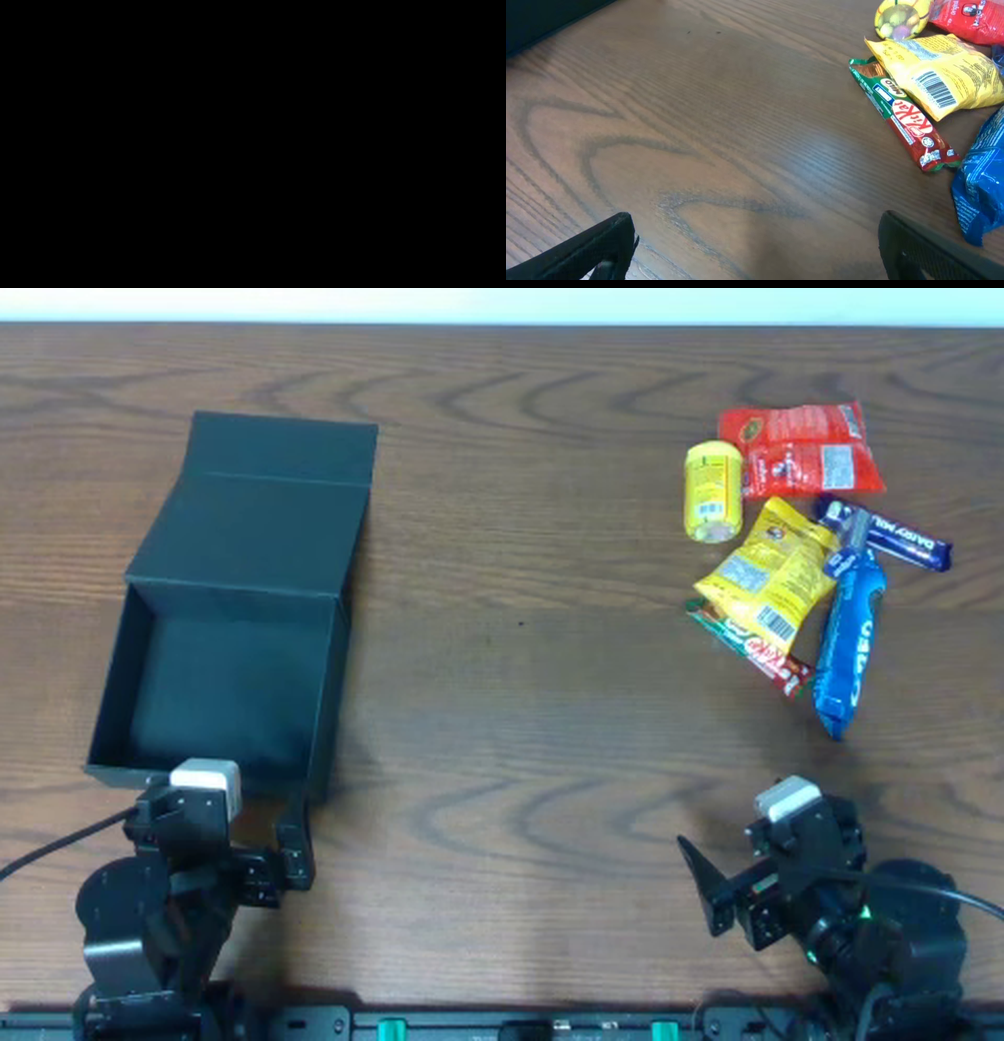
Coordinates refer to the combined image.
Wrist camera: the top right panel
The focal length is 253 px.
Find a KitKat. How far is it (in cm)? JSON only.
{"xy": [903, 113], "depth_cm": 22.6}
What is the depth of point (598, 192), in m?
0.204
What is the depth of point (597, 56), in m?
0.292
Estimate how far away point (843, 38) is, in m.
0.317
